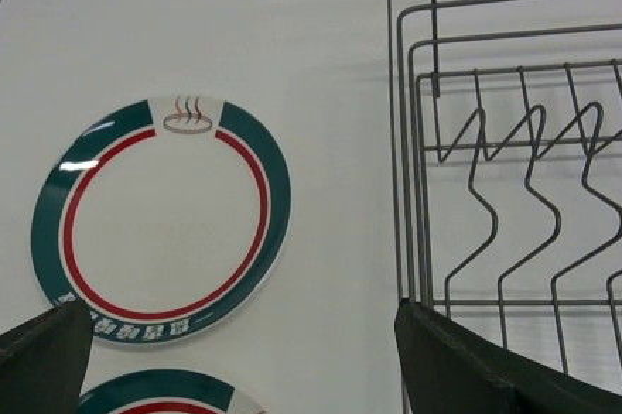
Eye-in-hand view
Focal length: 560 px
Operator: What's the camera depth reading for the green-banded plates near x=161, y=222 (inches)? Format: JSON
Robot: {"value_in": 16}
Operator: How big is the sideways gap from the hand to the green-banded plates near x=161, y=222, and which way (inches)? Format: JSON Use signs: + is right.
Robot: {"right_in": -3}
